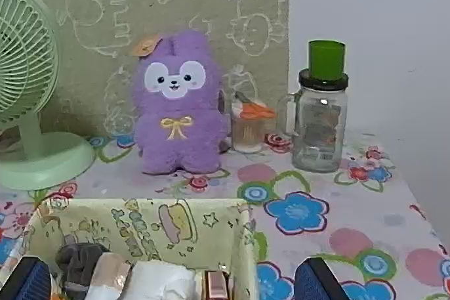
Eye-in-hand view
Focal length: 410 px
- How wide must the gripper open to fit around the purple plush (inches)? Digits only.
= 4.8
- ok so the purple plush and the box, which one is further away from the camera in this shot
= purple plush
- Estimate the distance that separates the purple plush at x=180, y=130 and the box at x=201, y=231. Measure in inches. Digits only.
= 9.1
